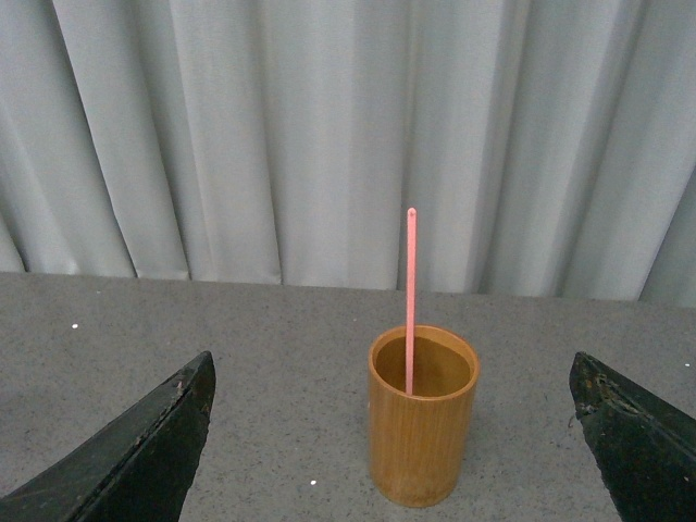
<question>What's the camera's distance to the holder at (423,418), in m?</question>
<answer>Estimated at 0.302 m.</answer>
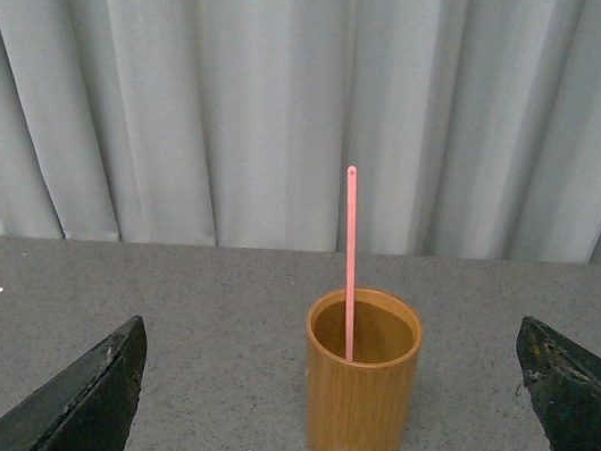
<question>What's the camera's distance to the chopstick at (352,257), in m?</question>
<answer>Estimated at 0.351 m.</answer>
